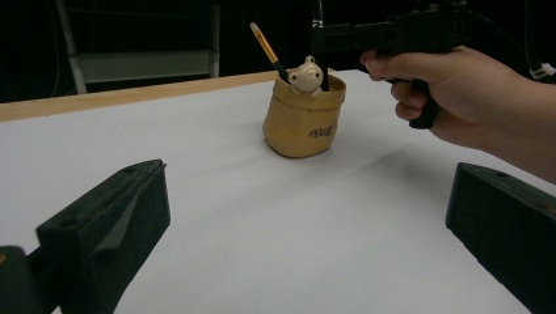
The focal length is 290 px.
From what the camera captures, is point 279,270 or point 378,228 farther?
point 378,228

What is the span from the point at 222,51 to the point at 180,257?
5.817 feet

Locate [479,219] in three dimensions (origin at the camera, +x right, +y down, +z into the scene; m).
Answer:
(0.055, 0.017, 0.077)

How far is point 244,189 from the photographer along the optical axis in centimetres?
26.4

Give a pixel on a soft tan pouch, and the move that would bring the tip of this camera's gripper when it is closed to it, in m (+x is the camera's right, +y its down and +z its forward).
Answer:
[303, 118], offset (0.016, -0.047, 0.175)

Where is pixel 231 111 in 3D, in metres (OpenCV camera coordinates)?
(-0.065, -0.063, 0.393)

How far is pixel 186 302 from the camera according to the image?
0.170 metres

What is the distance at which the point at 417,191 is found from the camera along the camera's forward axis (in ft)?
0.980

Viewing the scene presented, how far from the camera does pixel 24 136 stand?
28.1 cm

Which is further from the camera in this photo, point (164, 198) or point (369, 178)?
point (369, 178)

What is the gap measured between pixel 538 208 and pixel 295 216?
0.190 metres

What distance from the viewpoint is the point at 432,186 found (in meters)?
0.310

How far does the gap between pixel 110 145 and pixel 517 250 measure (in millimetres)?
320

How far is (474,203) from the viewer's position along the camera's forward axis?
0.078 meters

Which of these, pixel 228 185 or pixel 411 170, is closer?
pixel 228 185

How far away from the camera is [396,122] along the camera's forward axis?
44.3 cm

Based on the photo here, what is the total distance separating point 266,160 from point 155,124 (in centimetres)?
14.2

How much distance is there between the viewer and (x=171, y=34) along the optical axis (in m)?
1.579
